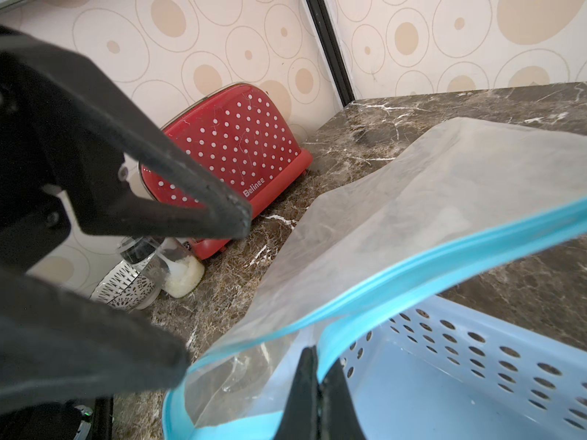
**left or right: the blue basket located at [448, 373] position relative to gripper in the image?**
right

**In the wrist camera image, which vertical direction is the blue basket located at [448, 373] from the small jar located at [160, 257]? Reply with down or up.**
down

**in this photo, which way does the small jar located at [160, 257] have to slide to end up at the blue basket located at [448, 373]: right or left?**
right

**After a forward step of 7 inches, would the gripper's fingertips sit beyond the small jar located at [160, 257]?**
Nope.

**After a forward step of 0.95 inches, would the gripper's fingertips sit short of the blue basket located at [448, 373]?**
Yep.

